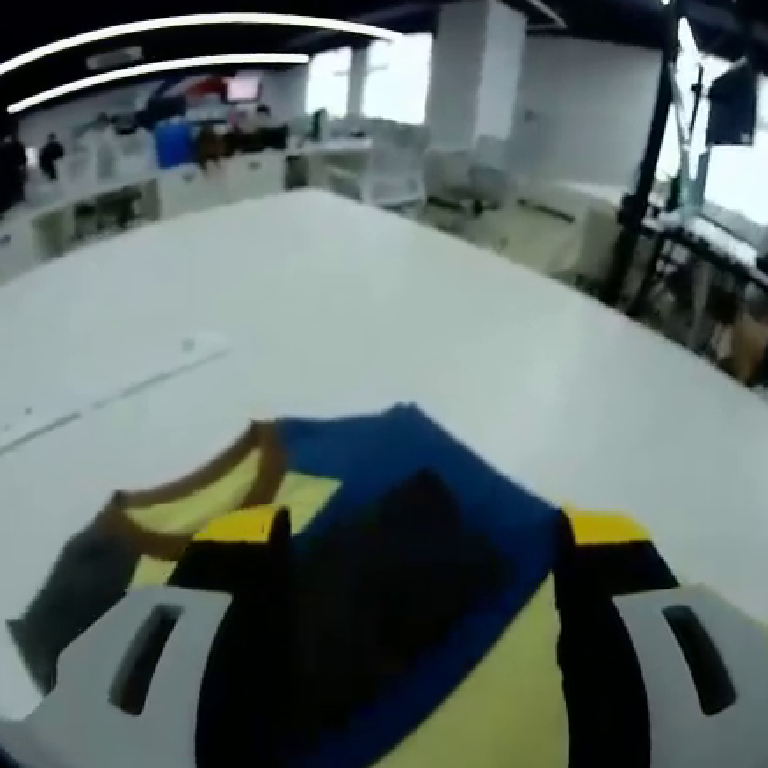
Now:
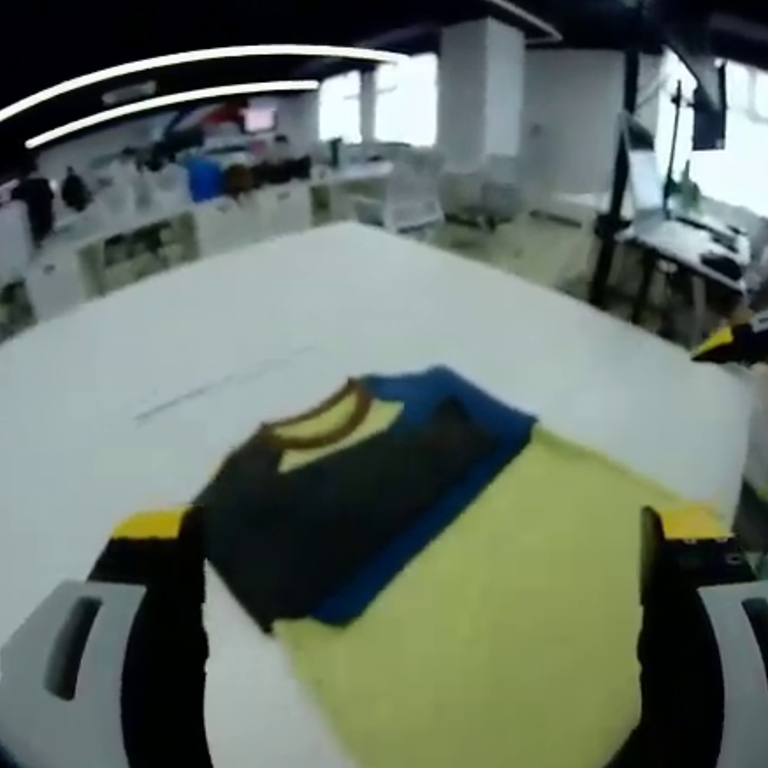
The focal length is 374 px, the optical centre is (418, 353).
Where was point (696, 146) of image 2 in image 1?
[712, 140]
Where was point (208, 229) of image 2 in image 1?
[170, 197]
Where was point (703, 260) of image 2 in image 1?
[759, 265]
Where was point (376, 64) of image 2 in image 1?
[370, 40]
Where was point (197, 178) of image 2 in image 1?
[165, 143]
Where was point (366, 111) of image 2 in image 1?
[355, 88]
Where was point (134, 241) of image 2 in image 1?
[103, 211]
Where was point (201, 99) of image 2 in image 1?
[187, 68]
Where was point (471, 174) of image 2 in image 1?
[459, 155]
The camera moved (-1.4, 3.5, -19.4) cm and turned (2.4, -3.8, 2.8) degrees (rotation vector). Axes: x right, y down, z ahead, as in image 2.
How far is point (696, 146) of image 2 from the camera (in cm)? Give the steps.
In image 1: (712, 140)
Lens distortion: too large to triangulate
Depth by eye ≈ 113.8 cm
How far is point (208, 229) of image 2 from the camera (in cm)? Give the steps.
In image 1: (170, 197)
Lens distortion: too large to triangulate
Depth by eye ≈ 188.1 cm
